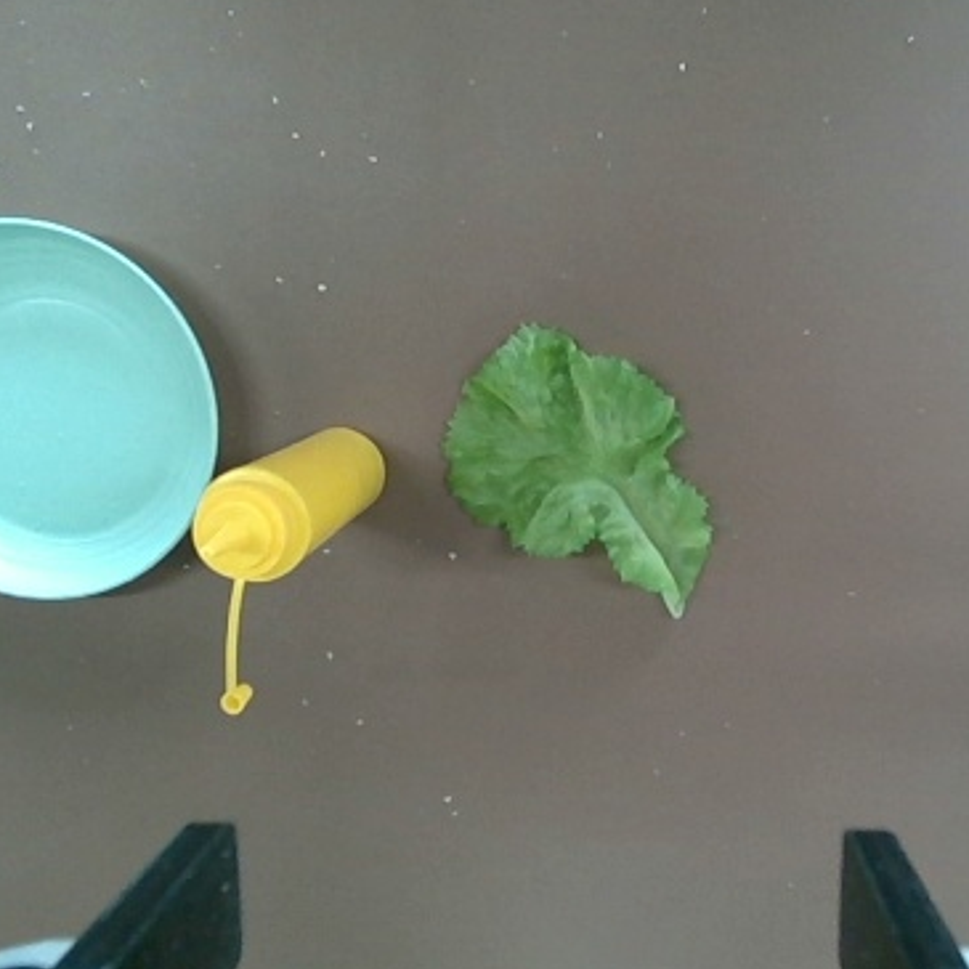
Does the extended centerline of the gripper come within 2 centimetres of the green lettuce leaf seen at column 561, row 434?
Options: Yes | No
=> No
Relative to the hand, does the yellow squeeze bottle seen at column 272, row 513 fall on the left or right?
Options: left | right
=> left
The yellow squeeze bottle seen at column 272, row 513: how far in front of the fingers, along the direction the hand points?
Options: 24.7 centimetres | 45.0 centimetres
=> 24.7 centimetres
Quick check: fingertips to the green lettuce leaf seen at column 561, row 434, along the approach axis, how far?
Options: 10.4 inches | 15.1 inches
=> 15.1 inches
